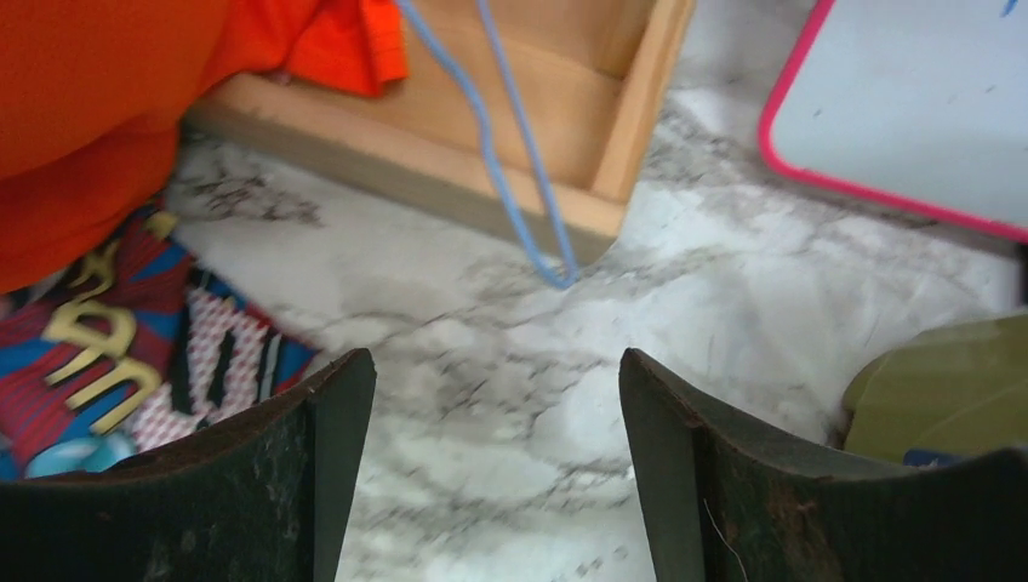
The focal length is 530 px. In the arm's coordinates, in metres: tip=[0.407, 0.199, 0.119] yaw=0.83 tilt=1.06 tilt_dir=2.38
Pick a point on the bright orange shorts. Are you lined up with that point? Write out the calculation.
Bright orange shorts: pixel (112, 61)
Going straight down, the gripper lands at: (499, 374)
Error right in the image ≈ -0.090 m
Error up in the image ≈ 0.068 m
Image right, in the arm's axes = (cos(yaw), sin(yaw)) = (cos(0.83), sin(0.83)) = (0.675, 0.738)
Image up, in the arm's axes = (-sin(yaw), cos(yaw)) = (-0.738, 0.675)
Move = error right * image right + error up * image up = -0.090 * (0.675, 0.738) + 0.068 * (-0.738, 0.675) = (-0.111, -0.021) m
New position = tip + move = (0.407, 0.199) + (-0.111, -0.021) = (0.296, 0.178) m
Length of the move = sqrt((-0.111)^2 + (-0.021)^2) = 0.113 m
Lined up (within 0.02 m)? 0.113 >= 0.02, so no
